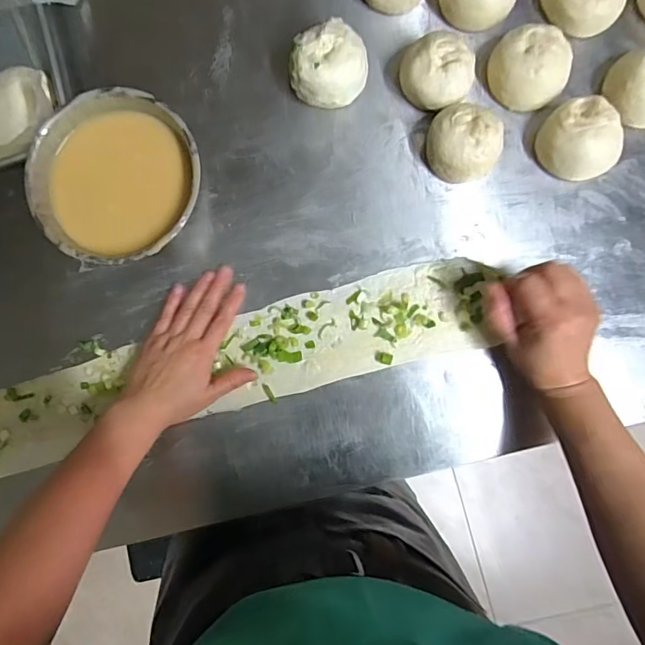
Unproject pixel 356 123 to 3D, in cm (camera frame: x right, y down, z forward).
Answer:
(3.3, -21.8, 53.4)

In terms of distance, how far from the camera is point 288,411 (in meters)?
0.51

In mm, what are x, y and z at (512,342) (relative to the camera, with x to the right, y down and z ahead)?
(169, 18, 466)

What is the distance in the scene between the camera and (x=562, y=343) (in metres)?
0.44

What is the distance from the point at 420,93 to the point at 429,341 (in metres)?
0.25

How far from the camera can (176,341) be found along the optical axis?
0.47 m

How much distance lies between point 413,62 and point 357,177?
4.75 inches

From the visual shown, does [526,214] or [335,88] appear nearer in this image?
[335,88]

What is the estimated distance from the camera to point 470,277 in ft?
1.70

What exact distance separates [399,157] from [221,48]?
9.15 inches

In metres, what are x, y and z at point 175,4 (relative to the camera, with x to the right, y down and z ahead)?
(-0.172, -0.370, 0.541)

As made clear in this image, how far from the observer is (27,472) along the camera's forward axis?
19.97 inches

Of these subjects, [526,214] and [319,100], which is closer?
[319,100]

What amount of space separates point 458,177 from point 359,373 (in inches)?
8.77

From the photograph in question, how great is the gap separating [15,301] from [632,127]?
709 millimetres

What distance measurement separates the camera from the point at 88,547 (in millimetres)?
352

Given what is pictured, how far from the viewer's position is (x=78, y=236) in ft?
1.48

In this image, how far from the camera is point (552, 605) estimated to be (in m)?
1.28

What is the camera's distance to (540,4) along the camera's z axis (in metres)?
0.54

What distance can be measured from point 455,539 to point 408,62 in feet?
4.10
